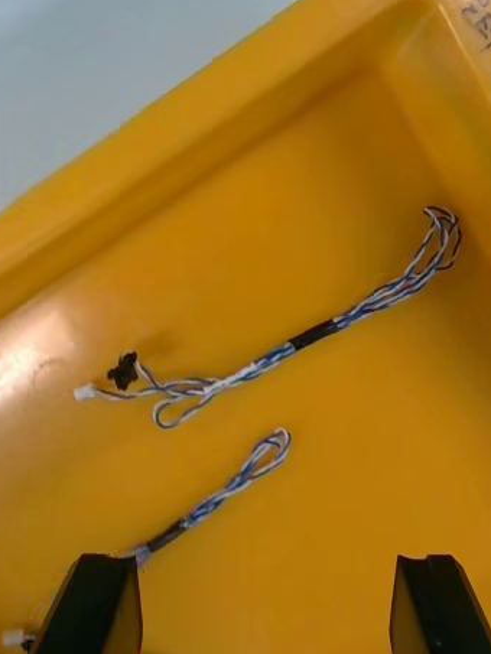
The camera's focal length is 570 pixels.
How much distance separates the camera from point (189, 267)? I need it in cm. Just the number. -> 23.0
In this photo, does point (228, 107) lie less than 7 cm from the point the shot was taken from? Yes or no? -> no
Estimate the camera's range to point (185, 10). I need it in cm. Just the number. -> 21.2
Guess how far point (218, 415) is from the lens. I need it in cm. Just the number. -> 24.3
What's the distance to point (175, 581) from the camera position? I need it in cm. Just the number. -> 26.0
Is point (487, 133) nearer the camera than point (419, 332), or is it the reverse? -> point (487, 133)
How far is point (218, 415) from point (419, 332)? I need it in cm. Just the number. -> 9.0
